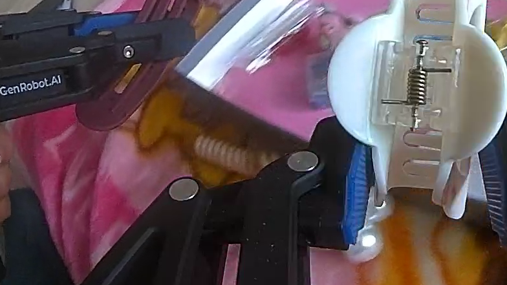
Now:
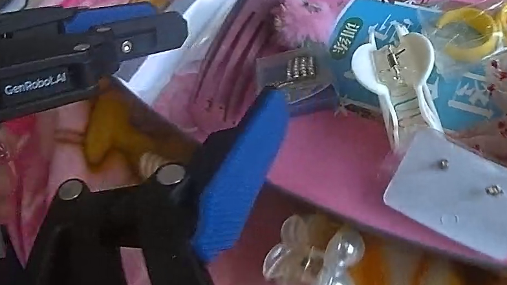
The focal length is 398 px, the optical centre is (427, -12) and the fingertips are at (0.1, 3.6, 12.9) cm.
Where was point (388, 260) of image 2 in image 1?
[412, 217]
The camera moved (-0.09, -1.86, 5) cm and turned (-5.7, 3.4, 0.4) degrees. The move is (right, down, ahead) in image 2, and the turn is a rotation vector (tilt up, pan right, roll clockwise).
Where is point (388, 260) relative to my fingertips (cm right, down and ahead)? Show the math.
In image 1: (412, 217)
Lens distortion: too large to triangulate
Depth by eye: about 15.0 cm
Right of the camera: about -1.8 cm
Down from the camera: about 12.4 cm
Offset = (right, down, depth) - fingertips = (-1.8, 12.4, 15.0) - (0.1, 3.6, 12.9) = (-1.9, 8.8, 2.1) cm
If I closed now, would that point be between the fingertips? no
